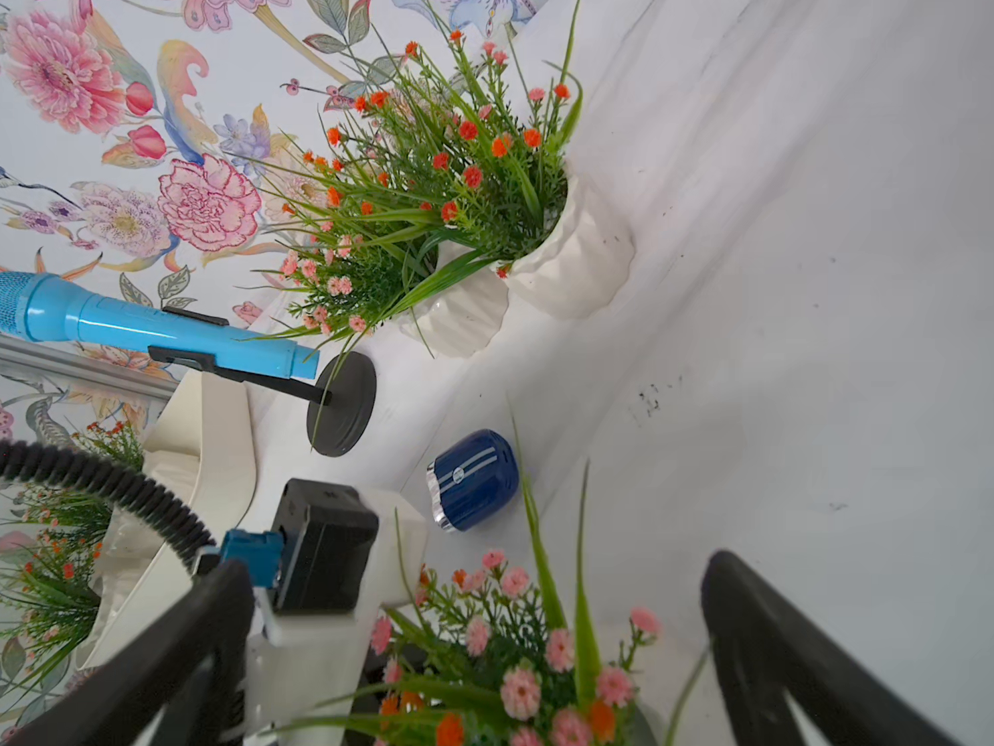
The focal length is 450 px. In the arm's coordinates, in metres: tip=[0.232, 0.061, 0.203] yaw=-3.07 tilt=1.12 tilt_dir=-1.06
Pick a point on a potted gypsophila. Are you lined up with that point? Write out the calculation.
Potted gypsophila: pixel (514, 687)
Where the gripper would land if lowered straight down: (730, 597)
Gap right in the picture ≈ -0.026 m
Gap up in the picture ≈ -0.022 m
Picture right, in the arm's axes = (cos(yaw), sin(yaw)) = (cos(-3.07), sin(-3.07)) = (-0.997, -0.072)
Picture up, in the arm's axes = (-sin(yaw), cos(yaw)) = (0.072, -0.997)
Move = gap right * picture right + gap up * picture up = -0.026 * (-0.997, -0.072) + (-0.022) * (0.072, -0.997) = (0.024, 0.024) m
Goal = tip + move = (0.232, 0.061) + (0.024, 0.024) = (0.256, 0.085) m
Distance to move = sqrt(0.024^2 + 0.024^2) = 0.034 m
Lined up (within 0.02 m)? 0.034 >= 0.02, so no
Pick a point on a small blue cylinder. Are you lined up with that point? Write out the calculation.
Small blue cylinder: pixel (474, 475)
Where the gripper would land if lowered straight down: (730, 597)
Gap right in the picture ≈ -0.140 m
Gap up in the picture ≈ 0.069 m
Picture right, in the arm's axes = (cos(yaw), sin(yaw)) = (cos(-3.07), sin(-3.07)) = (-0.997, -0.072)
Picture up, in the arm's axes = (-sin(yaw), cos(yaw)) = (0.072, -0.997)
Move = gap right * picture right + gap up * picture up = -0.140 * (-0.997, -0.072) + 0.069 * (0.072, -0.997) = (0.145, -0.059) m
Goal = tip + move = (0.232, 0.061) + (0.145, -0.059) = (0.377, 0.002) m
Distance to move = sqrt(0.145^2 + (-0.059)^2) = 0.157 m
Lined up (within 0.02 m)? 0.157 >= 0.02, so no
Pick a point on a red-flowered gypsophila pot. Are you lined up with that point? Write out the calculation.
Red-flowered gypsophila pot: pixel (572, 274)
Where the gripper would land if lowered straight down: (730, 597)
Gap right in the picture ≈ -0.041 m
Gap up in the picture ≈ 0.174 m
Picture right, in the arm's axes = (cos(yaw), sin(yaw)) = (cos(-3.07), sin(-3.07)) = (-0.997, -0.072)
Picture up, in the arm's axes = (-sin(yaw), cos(yaw)) = (0.072, -0.997)
Move = gap right * picture right + gap up * picture up = -0.041 * (-0.997, -0.072) + 0.174 * (0.072, -0.997) = (0.053, -0.171) m
Goal = tip + move = (0.232, 0.061) + (0.053, -0.171) = (0.285, -0.110) m
Distance to move = sqrt(0.053^2 + (-0.171)^2) = 0.179 m
Lined up (within 0.02 m)? 0.179 >= 0.02, so no
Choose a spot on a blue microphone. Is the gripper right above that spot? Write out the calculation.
Blue microphone: pixel (32, 305)
Where the gripper would land if lowered straight down: (730, 597)
Gap right in the picture ≈ -0.342 m
Gap up in the picture ≈ 0.165 m
Picture right, in the arm's axes = (cos(yaw), sin(yaw)) = (cos(-3.07), sin(-3.07)) = (-0.997, -0.072)
Picture up, in the arm's axes = (-sin(yaw), cos(yaw)) = (0.072, -0.997)
Move = gap right * picture right + gap up * picture up = -0.342 * (-0.997, -0.072) + 0.165 * (0.072, -0.997) = (0.353, -0.140) m
Goal = tip + move = (0.232, 0.061) + (0.353, -0.140) = (0.585, -0.079) m
Distance to move = sqrt(0.353^2 + (-0.140)^2) = 0.380 m
Lined up (within 0.02 m)? 0.380 >= 0.02, so no
